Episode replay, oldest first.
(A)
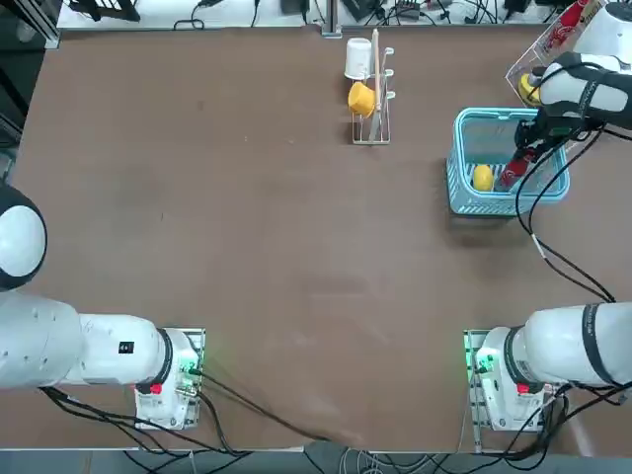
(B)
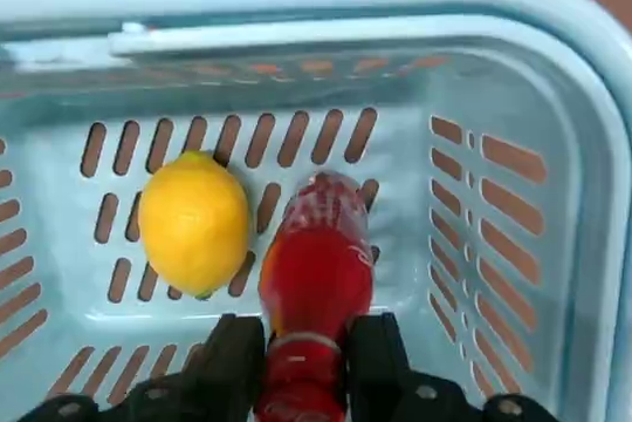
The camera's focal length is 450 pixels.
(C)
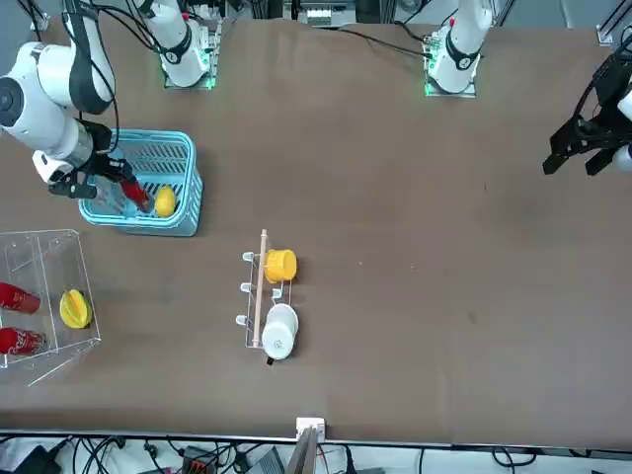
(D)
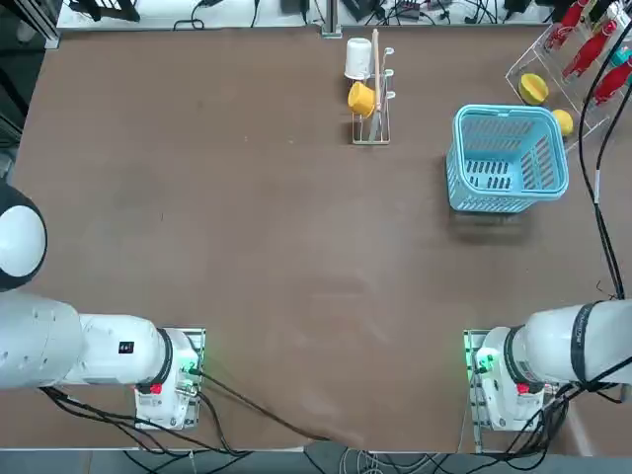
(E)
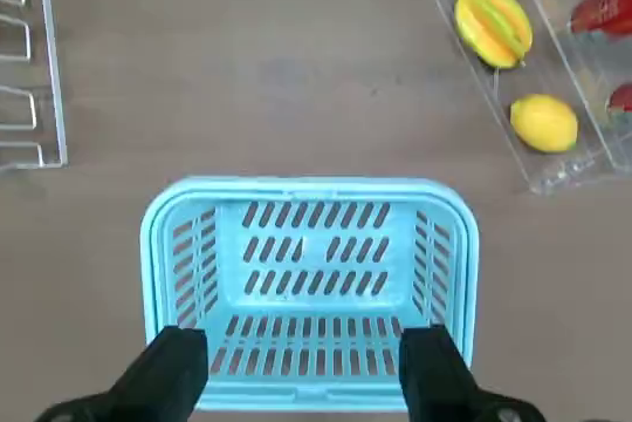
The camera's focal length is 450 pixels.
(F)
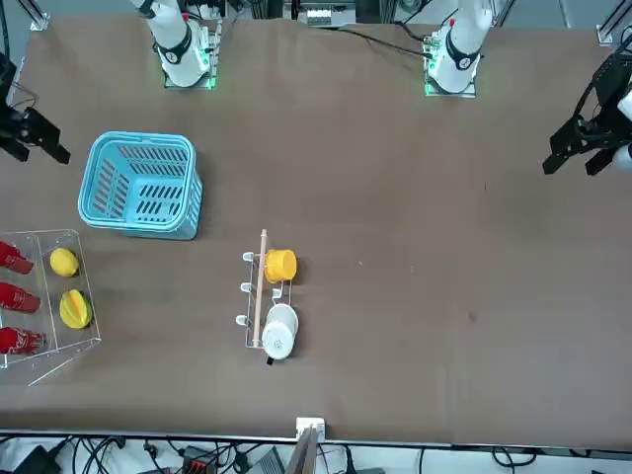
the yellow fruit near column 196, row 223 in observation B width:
7.3 cm
